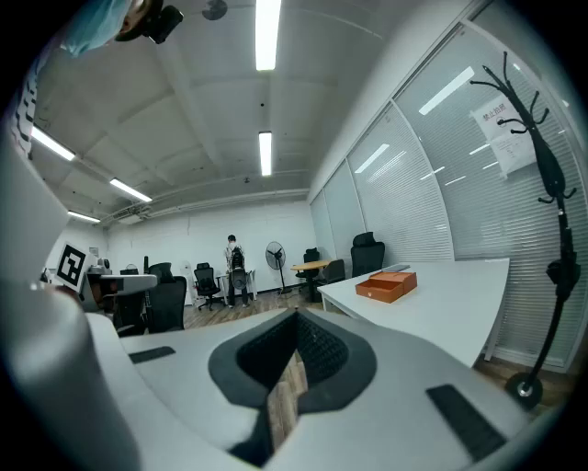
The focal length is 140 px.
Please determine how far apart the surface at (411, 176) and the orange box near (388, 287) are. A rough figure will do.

Straight line: 1.1 m.

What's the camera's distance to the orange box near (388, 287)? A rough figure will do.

Somewhere near 0.7 m.

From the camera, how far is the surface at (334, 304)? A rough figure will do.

0.8 m, roughly.

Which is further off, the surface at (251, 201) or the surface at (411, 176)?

It would be the surface at (251, 201).

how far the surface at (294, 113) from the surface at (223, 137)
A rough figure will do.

Roughly 1.7 m in a straight line.

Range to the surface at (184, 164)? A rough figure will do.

Around 3.0 m.

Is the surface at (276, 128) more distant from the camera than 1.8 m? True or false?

true

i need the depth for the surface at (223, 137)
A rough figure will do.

I'd estimate 2.6 m.

